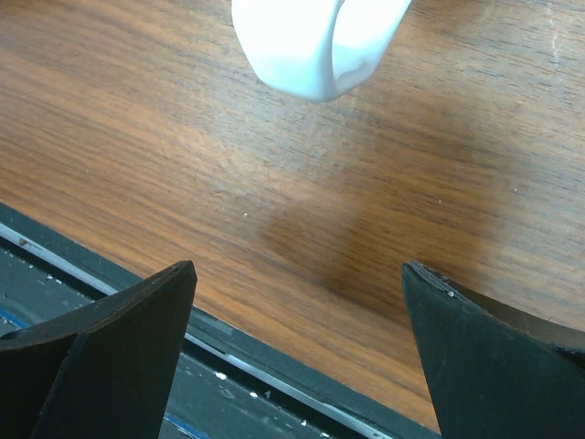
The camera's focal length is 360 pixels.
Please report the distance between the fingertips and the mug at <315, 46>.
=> Approximately 10.8 cm.
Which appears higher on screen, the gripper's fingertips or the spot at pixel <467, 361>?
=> The gripper's fingertips.
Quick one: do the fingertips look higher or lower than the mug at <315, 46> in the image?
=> Lower.
